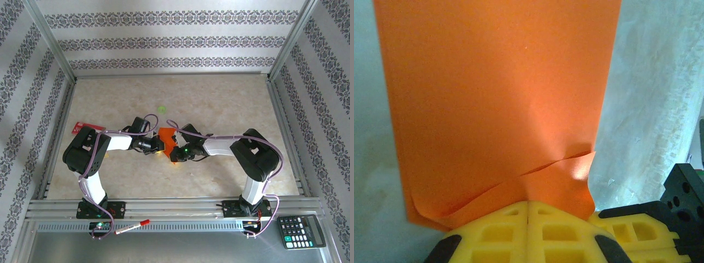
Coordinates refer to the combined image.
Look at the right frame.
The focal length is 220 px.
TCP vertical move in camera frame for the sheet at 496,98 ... Up.
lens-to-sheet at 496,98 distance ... 69 mm.
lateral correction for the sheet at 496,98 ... Left.
